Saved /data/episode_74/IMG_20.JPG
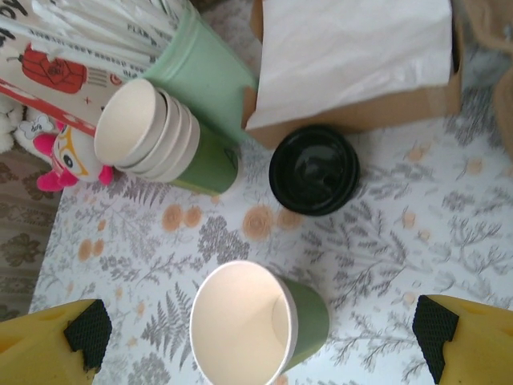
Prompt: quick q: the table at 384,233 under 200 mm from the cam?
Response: No.

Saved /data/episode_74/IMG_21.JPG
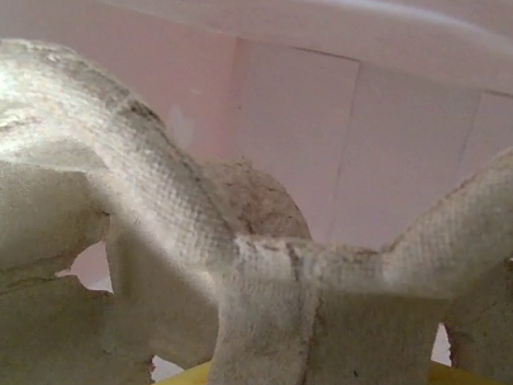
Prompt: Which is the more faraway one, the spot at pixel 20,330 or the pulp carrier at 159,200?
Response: The spot at pixel 20,330 is further.

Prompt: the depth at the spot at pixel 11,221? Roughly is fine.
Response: Roughly 116 mm.

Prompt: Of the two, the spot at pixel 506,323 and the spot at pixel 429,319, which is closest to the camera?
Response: Going with the spot at pixel 429,319.

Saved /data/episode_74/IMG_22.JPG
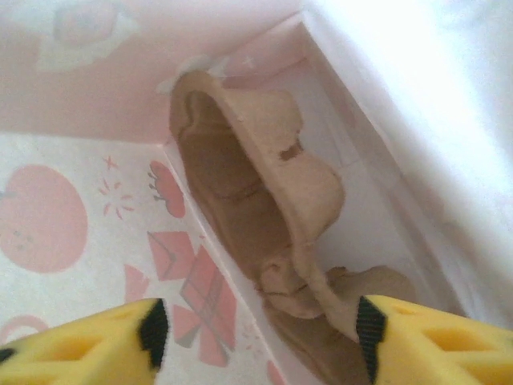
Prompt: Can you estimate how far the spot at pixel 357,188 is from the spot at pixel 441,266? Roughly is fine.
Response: 72 mm or so.

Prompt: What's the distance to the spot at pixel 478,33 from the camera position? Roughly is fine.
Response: That's 180 mm.

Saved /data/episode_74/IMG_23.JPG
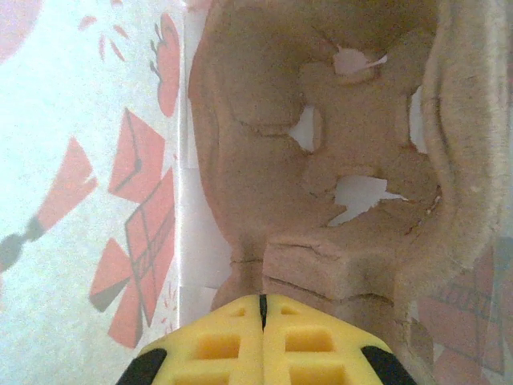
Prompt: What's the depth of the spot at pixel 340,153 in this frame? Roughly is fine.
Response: I'd say 146 mm.

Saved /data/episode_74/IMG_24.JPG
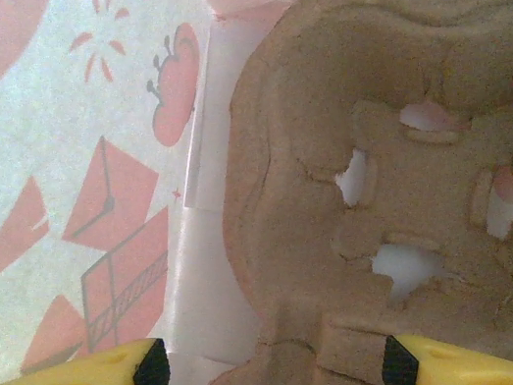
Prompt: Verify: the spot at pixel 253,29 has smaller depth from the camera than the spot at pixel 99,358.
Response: No.

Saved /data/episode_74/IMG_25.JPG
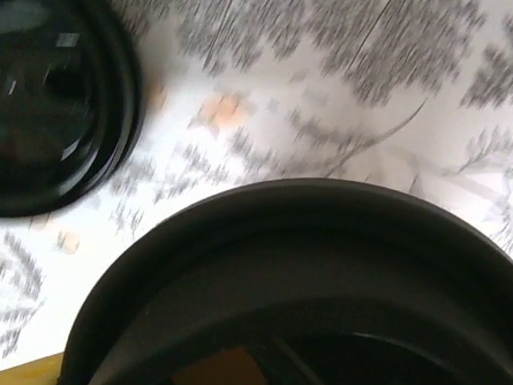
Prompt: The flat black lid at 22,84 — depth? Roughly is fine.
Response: Around 165 mm.

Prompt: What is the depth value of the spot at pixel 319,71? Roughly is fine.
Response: Depth: 168 mm.

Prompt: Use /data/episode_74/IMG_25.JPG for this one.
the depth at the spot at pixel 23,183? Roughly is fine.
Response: The camera is 167 mm from the spot at pixel 23,183.

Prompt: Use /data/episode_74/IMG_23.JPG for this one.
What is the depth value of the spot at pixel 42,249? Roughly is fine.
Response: The camera is 160 mm from the spot at pixel 42,249.

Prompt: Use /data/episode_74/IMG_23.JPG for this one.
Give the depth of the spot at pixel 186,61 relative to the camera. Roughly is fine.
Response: About 146 mm.

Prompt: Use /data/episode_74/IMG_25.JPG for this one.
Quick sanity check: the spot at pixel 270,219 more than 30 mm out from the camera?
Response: Yes.

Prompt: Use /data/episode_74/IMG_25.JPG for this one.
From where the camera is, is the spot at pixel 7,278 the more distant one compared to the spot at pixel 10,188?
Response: Yes.

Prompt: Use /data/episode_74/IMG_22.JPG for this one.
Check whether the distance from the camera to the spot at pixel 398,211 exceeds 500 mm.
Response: No.

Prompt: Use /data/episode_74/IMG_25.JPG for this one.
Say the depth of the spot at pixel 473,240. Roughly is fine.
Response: The camera is 62 mm from the spot at pixel 473,240.

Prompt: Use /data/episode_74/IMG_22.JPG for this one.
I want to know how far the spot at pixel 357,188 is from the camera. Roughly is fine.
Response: 198 mm from the camera.

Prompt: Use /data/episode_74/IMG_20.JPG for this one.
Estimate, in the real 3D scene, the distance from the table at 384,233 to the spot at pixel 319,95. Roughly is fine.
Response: 145 mm or so.

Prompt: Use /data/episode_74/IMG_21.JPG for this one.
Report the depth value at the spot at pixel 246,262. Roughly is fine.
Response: Estimated at 61 mm.

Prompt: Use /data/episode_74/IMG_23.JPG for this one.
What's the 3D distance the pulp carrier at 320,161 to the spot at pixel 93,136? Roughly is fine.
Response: That's roughly 111 mm.

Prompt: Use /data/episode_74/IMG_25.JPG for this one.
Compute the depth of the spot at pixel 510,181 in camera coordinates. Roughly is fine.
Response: Somewhere near 166 mm.

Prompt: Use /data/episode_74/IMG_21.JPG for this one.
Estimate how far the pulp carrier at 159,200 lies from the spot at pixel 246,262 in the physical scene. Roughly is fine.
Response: It comes to 13 mm.

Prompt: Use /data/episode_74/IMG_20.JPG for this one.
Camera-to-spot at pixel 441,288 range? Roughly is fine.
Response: About 251 mm from the camera.

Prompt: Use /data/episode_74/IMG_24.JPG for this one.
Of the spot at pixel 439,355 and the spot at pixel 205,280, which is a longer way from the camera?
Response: That's the spot at pixel 205,280.

